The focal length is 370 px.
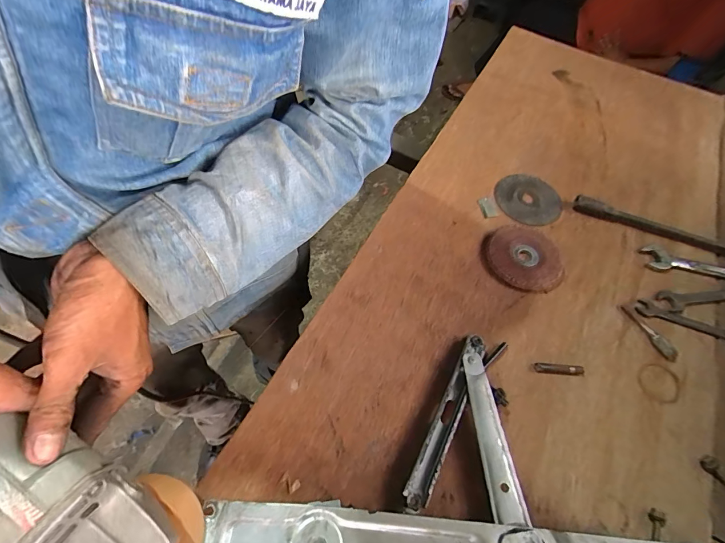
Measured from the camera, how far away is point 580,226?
458 millimetres

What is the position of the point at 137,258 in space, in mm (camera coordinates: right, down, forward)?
(-148, -8, 240)

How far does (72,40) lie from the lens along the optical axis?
0.175 m

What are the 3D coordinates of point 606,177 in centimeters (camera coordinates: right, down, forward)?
(34.0, -13.2, 51.1)

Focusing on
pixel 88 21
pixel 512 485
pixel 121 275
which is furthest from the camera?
pixel 512 485

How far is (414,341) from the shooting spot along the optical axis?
37.2 cm

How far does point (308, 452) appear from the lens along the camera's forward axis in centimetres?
31.5

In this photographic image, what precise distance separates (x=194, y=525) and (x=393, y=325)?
0.230 meters

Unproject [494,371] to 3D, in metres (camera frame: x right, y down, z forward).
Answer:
(0.130, 0.098, 0.361)

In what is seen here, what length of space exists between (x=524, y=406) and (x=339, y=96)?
324 millimetres

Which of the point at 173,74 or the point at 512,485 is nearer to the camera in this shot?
the point at 173,74

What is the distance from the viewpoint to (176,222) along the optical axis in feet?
0.848

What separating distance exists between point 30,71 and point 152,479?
268 mm

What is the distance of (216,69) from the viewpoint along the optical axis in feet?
0.650

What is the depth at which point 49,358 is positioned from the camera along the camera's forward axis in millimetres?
219

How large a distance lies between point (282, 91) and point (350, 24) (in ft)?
0.211

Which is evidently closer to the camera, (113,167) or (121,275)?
(121,275)

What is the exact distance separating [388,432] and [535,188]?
1.213 feet

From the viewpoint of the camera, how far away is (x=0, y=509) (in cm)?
19.5

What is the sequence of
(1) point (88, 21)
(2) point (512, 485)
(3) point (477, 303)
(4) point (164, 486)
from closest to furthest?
(1) point (88, 21), (4) point (164, 486), (2) point (512, 485), (3) point (477, 303)

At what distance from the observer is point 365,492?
11.77 inches

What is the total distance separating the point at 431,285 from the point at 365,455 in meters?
0.186

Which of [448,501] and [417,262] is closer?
[448,501]
